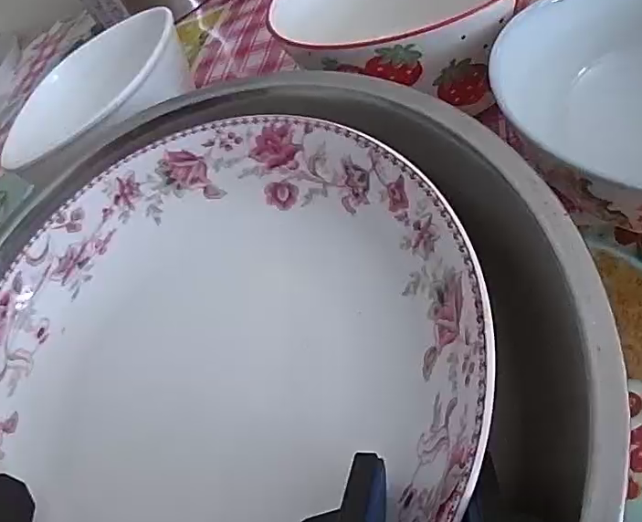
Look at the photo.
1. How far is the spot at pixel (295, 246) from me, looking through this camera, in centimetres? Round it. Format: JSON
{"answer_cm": 18}
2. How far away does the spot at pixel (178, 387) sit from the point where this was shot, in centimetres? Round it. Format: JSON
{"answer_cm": 17}
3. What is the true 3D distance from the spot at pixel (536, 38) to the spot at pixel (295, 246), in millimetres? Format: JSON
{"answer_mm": 109}
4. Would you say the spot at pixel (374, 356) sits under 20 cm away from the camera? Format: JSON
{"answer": true}
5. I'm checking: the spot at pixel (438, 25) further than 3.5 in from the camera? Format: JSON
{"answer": true}
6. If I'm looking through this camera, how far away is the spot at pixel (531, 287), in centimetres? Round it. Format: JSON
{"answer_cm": 12}
